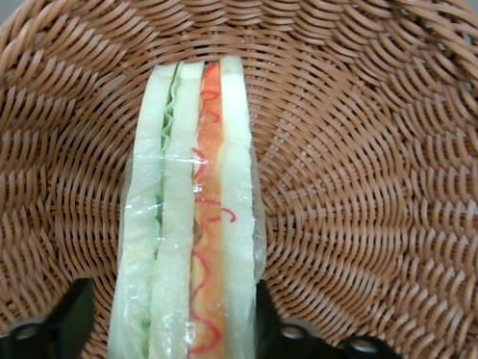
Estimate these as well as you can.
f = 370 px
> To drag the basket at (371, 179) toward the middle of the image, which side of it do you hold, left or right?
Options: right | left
left
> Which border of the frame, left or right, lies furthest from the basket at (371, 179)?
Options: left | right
left
